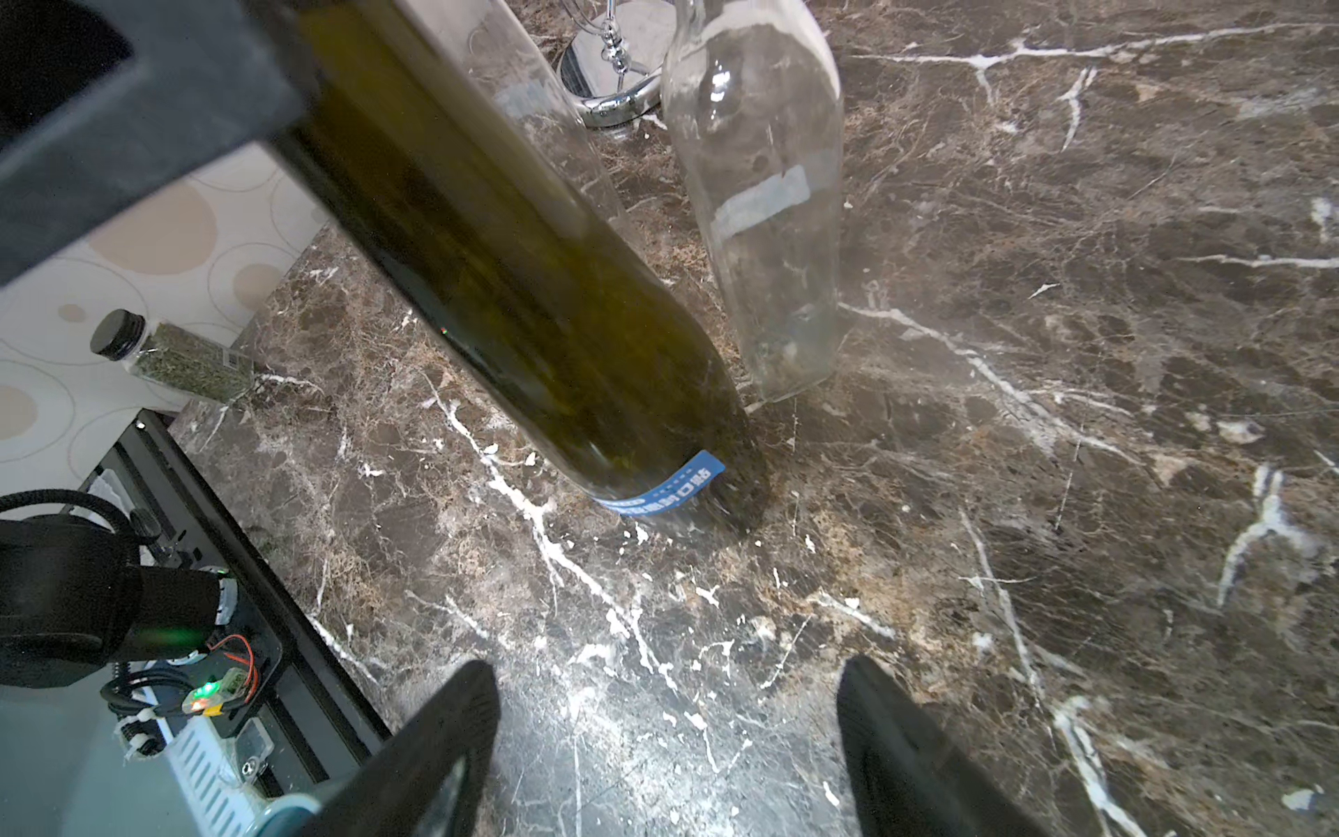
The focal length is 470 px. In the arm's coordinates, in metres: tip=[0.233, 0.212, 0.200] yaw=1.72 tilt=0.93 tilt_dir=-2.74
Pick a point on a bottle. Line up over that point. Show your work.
Bottle: pixel (750, 88)
Going straight down, the gripper lands at: (775, 658)
Error right in the image ≈ 0.027 m (measured in the arm's xy plane; from this camera angle, the point appears left of the landing spot)
Error up in the image ≈ 0.148 m
Image right, in the arm's axes = (cos(yaw), sin(yaw)) = (cos(1.72), sin(1.72)) = (-0.149, 0.989)
Image up, in the arm's axes = (-sin(yaw), cos(yaw)) = (-0.989, -0.149)
Move = error right × image right + error up × image up = 0.027 × (-0.149, 0.989) + 0.148 × (-0.989, -0.149) = (-0.150, 0.005) m
Target = tip + move = (0.233, 0.212) + (-0.150, 0.005) = (0.083, 0.217) m
Distance to move = √((-0.150)² + 0.005²) = 0.150 m
Lined up before moving (within 0.02 m)? 0.150 ≥ 0.02, so no
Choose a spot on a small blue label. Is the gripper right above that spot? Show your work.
Small blue label: pixel (704, 466)
Going straight down, the gripper lands at: (775, 658)
Error right in the image ≈ -0.003 m
Error up in the image ≈ 0.058 m
Image right, in the arm's axes = (cos(yaw), sin(yaw)) = (cos(1.72), sin(1.72)) = (-0.149, 0.989)
Image up, in the arm's axes = (-sin(yaw), cos(yaw)) = (-0.989, -0.149)
Move = error right × image right + error up × image up = -0.003 × (-0.149, 0.989) + 0.058 × (-0.989, -0.149) = (-0.057, -0.012) m
Target = tip + move = (0.233, 0.212) + (-0.057, -0.012) = (0.176, 0.200) m
Distance to move = √((-0.057)² + (-0.012)²) = 0.058 m
Lined up (within 0.02 m)? 0.058 ≥ 0.02, so no
